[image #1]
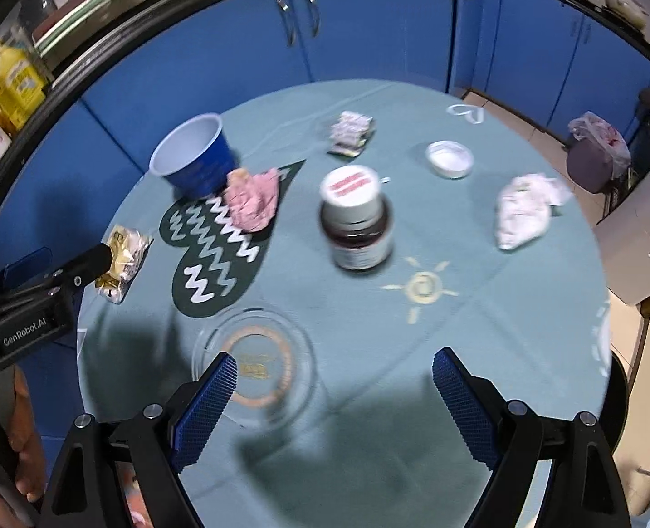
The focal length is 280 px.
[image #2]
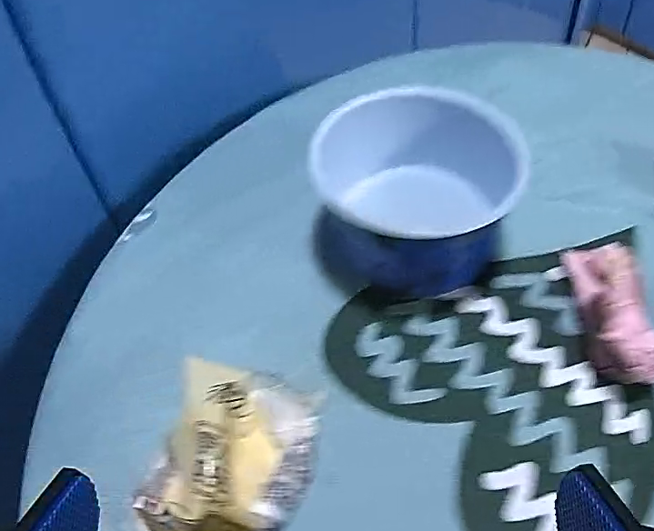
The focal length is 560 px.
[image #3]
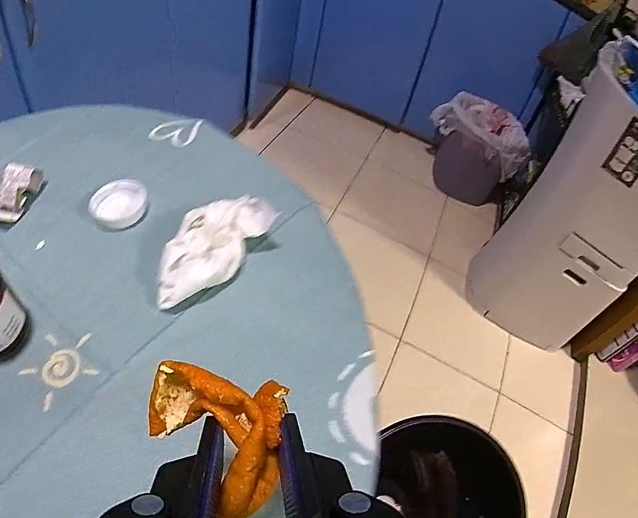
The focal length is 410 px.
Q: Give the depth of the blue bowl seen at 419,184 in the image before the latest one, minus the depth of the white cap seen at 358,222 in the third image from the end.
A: 11.4cm.
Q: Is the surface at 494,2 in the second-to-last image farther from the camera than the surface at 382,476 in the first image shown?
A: Yep.
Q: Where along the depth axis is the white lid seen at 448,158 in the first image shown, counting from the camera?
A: 21.6cm.
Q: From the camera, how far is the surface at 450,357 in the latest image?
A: 96.5cm.
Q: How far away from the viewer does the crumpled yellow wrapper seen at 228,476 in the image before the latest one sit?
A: 17.2cm.
